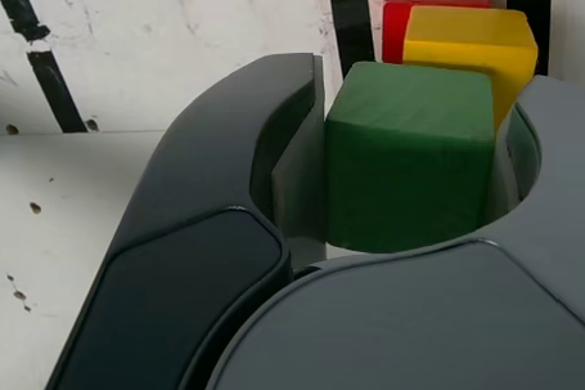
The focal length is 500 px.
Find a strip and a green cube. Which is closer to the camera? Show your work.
Strip: at (44, 63), depth ≈ 29.5 cm
Green cube: at (412, 164), depth ≈ 11.1 cm
Depths: 11.1 < 29.5
Closer: green cube
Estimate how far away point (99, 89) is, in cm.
29.5
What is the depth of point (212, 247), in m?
0.071
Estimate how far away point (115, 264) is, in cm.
7.0
